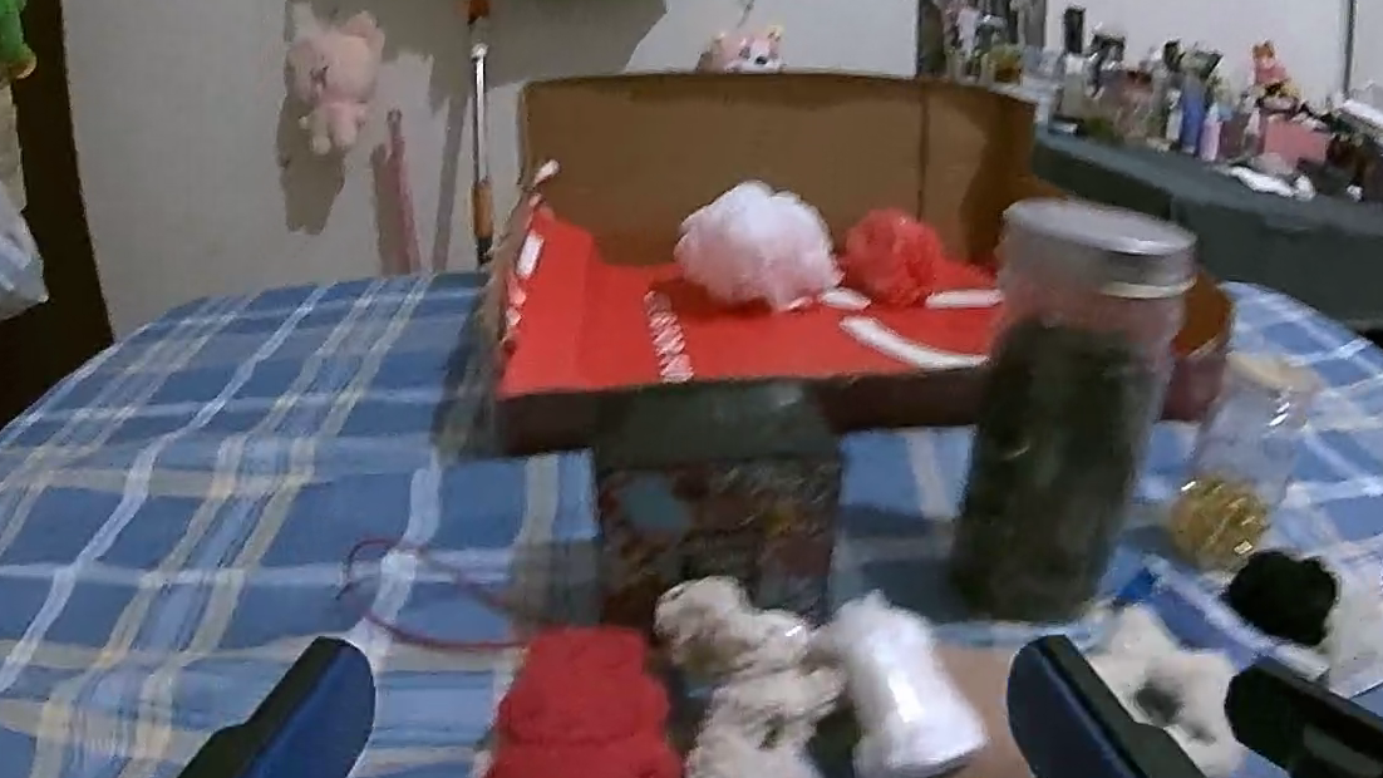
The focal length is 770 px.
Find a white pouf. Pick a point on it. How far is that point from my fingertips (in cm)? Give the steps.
Where the fingertips would meet: at (686, 623), depth ≈ 13.1 cm
White pouf: at (757, 244), depth ≈ 41.9 cm
Forward = object depth - fingertip depth = 41.9 - 13.1 = 28.8 cm
Right of the fingertips ≈ 3.9 cm
Down from the fingertips ≈ -13.4 cm
Total distance = √(forward² + right² + down²) = √(28.8² + 3.9² + (-13.4)²) = 32.0 cm
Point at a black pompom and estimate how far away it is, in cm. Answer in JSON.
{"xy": [1280, 594], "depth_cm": 19.3}
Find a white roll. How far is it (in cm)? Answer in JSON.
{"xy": [906, 688], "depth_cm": 17.3}
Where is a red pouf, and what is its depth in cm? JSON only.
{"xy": [894, 254], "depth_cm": 46.4}
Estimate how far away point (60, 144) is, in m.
1.125
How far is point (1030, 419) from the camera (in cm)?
20.3
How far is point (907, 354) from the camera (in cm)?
40.2
